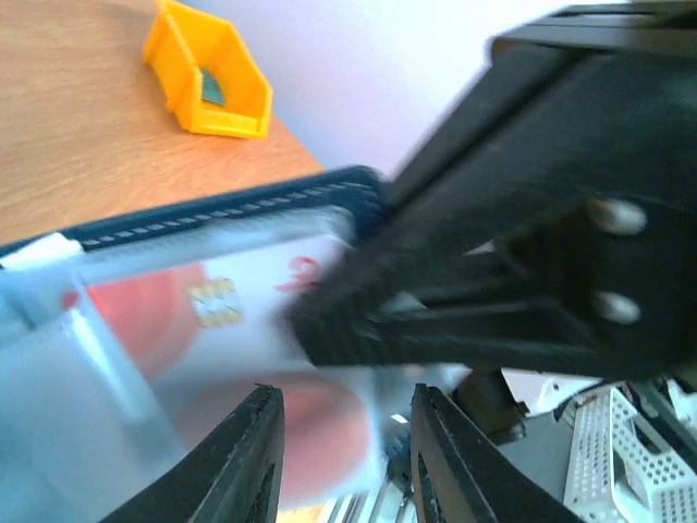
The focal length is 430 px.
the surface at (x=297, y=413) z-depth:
10.2cm
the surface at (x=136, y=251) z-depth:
7.6cm
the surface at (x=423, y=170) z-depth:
8.7cm
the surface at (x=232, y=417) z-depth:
7.5cm
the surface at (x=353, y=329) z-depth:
8.4cm
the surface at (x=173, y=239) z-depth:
7.7cm
